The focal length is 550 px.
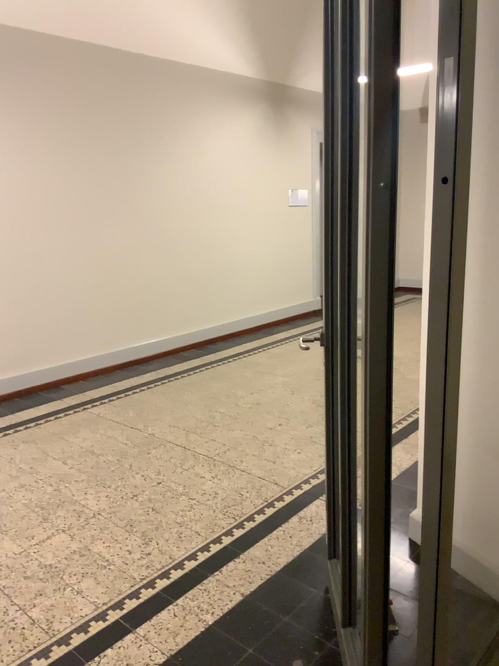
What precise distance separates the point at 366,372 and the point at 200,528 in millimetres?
1757

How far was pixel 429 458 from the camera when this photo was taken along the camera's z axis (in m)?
1.26

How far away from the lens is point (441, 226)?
1.12m

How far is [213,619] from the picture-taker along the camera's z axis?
6.79 ft

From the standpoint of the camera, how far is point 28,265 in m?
4.70

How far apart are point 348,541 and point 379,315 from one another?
3.80 feet

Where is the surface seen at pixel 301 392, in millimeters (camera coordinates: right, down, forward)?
(444, 560, 4613)

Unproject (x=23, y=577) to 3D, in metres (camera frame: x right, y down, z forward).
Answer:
(-0.96, 1.07, 2.36)

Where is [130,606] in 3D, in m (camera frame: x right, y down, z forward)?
(-0.47, 1.10, 2.18)

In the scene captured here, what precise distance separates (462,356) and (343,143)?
2.82ft

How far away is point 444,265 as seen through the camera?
44.3 inches

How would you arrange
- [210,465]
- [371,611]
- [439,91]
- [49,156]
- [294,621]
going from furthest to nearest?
[49,156], [210,465], [294,621], [371,611], [439,91]

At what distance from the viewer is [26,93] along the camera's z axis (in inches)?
182

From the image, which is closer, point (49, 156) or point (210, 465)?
point (210, 465)

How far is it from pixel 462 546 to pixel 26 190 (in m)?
4.34

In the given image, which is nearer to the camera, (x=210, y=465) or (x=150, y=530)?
(x=150, y=530)

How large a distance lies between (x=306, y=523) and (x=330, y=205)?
1.59m

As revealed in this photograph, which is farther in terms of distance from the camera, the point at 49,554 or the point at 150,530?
the point at 150,530

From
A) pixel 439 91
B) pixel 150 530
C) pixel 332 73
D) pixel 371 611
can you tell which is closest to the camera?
pixel 439 91

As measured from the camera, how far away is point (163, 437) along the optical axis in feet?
12.5

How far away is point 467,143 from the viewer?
1085mm

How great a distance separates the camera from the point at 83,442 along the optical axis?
3.74m

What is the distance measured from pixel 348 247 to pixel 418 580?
1018 millimetres
